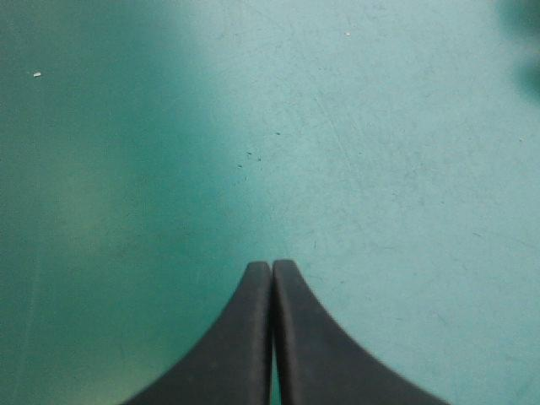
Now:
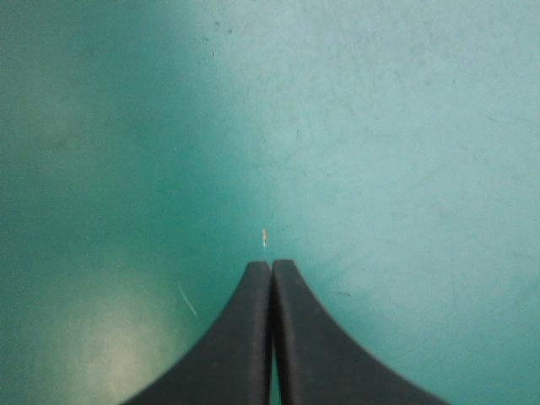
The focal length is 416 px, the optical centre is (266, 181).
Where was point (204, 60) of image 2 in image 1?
[239, 186]
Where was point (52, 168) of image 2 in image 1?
[114, 276]
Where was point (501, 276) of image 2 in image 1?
[495, 375]
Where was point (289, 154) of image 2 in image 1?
[309, 264]
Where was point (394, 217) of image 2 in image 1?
[400, 320]
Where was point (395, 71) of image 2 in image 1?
[393, 196]
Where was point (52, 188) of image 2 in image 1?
[113, 293]
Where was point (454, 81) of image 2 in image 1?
[442, 204]
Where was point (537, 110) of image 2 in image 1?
[513, 229]
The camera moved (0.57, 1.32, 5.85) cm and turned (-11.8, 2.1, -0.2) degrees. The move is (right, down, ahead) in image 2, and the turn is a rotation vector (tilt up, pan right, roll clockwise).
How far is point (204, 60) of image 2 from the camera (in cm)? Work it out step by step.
Match in image 1: (239, 186)
Lens distortion: small
With the camera's turn undone = (239, 186) rotated by (11.8, -2.1, 0.2) degrees = (223, 99)
Parallax in y = 99 − 60 = 39 px
Pixels from centre = 99 − 181 = -82 px
Depth = (focal length × move down − pixels from centre × move ahead) / parallax = (416 × 1.32 − (-82) × 5.85) / 39 = (549.12 − (-479.7)) / 39 = 1028.82 / 39 = 26.4 cm
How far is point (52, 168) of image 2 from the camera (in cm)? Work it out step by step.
Match in image 1: (114, 276)
Lens distortion: small
With the camera's turn undone = (114, 276) rotated by (11.8, -2.1, 0.2) degrees = (100, 189)
Parallax in x = 100 − 52 = 48 px
Pixels from centre = 100 − 266 = -166 px
Depth = (focal length × move right − pixels from centre × move ahead) / parallax = (416 × 0.57 − (-166) × 5.85) / 48 = (237.12 − (-971.1)) / 48 = 1208.22 / 48 = 25.2 cm
